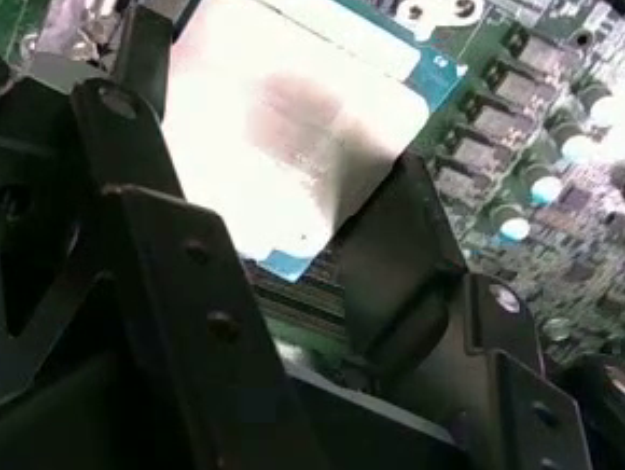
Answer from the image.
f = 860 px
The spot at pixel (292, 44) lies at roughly 14 cm from the camera.
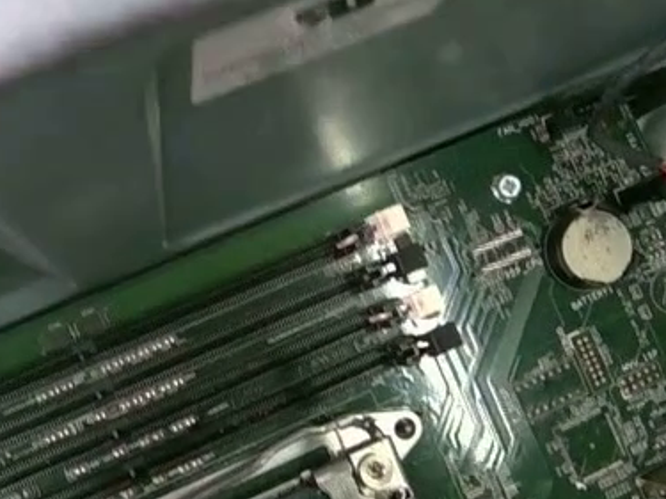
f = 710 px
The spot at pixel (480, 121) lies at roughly 19 cm from the camera.
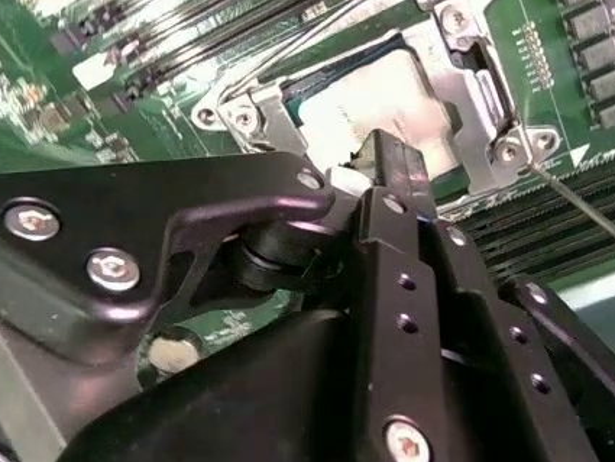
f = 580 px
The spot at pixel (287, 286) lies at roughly 11 cm from the camera.
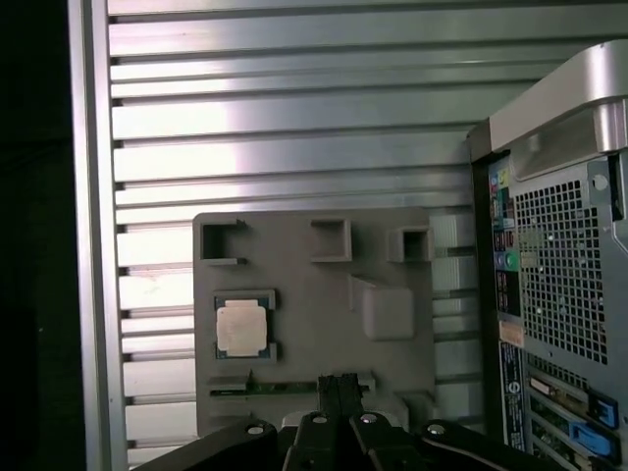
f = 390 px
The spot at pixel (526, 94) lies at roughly 26 cm from the camera.
